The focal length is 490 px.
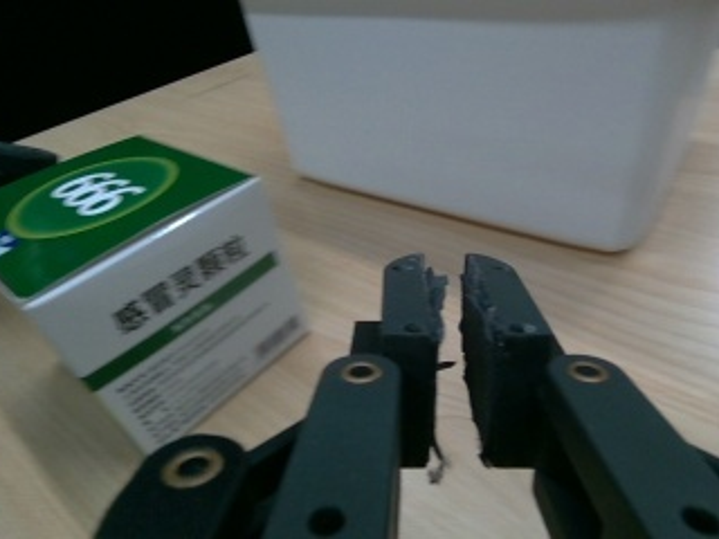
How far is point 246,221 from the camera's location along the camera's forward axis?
164mm

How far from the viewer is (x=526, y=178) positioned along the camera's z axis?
0.22 metres

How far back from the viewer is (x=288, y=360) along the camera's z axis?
0.20 m

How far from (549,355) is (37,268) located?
0.13 metres

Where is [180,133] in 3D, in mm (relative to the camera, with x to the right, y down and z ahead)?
(-153, -118, 438)

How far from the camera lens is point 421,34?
0.21 m

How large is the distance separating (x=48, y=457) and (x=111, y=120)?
15.83 inches

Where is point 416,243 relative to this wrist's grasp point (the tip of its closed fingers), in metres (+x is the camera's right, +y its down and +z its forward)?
(0.010, -0.020, 0.138)

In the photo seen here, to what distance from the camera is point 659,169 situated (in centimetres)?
18.7

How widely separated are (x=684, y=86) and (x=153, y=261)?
0.19m

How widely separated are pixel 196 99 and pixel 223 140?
136mm

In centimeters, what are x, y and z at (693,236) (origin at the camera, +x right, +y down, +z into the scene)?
(15.8, -1.5, 21.7)

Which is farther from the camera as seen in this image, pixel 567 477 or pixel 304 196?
pixel 304 196

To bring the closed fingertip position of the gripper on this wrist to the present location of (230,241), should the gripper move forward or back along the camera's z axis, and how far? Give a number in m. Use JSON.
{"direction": "forward", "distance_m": 0.051}

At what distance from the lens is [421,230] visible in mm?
258

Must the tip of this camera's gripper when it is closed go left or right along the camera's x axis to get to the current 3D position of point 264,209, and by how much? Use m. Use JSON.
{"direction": "left", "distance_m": 0.051}

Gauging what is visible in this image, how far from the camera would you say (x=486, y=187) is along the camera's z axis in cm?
23.4

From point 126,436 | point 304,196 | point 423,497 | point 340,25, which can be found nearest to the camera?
point 423,497

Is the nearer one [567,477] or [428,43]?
[567,477]

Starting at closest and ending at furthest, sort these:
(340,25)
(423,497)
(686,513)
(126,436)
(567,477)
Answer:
(686,513) → (567,477) → (423,497) → (126,436) → (340,25)

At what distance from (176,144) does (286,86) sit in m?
0.17

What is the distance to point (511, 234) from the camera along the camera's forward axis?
0.794 feet

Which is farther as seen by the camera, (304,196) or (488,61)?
(304,196)

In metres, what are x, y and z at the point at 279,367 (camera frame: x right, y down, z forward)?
(-0.031, 0.039, 0.198)

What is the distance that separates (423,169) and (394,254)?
0.157 ft

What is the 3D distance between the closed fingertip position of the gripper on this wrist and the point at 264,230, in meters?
0.08

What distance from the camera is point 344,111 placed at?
26.2cm
